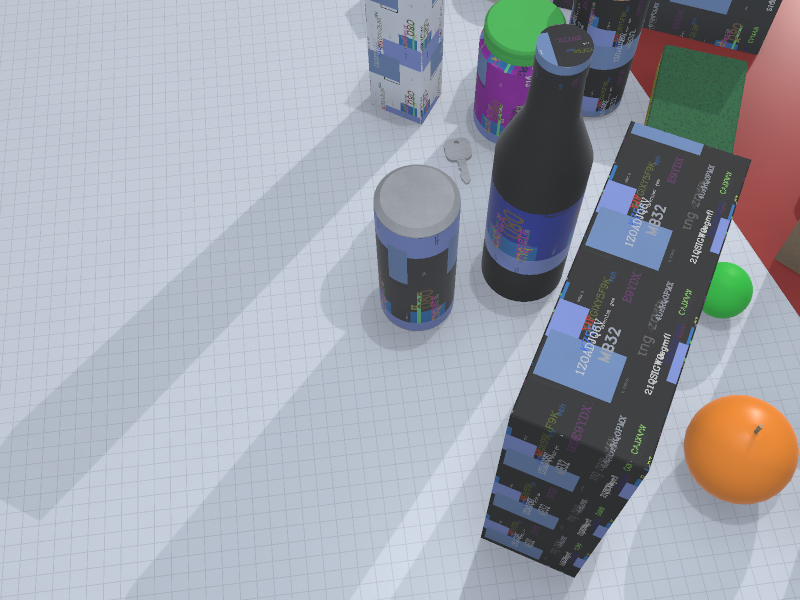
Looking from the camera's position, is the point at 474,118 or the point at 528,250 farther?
the point at 474,118

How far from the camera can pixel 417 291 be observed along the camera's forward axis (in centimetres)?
61.9

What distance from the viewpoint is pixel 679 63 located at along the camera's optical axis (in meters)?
0.748

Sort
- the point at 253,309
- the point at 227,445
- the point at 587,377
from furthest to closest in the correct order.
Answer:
the point at 253,309, the point at 227,445, the point at 587,377

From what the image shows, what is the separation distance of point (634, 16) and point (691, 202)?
0.252 meters

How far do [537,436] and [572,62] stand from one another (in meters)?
0.198

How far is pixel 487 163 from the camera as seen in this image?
0.743m

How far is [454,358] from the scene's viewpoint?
0.665 metres

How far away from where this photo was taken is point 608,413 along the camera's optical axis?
41.4cm

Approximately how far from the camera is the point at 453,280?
0.639m

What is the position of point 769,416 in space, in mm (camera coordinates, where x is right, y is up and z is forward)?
(225, -71, 577)

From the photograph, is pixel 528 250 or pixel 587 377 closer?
pixel 587 377

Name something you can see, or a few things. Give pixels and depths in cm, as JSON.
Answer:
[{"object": "jar", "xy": [508, 60], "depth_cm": 66.4}, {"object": "bottle", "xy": [540, 172], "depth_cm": 55.4}]

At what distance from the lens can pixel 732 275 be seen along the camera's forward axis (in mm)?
647

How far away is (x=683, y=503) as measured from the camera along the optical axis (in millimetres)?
614

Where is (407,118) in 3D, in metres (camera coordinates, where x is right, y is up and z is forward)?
(0.006, 0.146, 0.764)

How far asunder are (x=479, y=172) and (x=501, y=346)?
0.493 ft

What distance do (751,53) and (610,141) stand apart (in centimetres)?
15.4
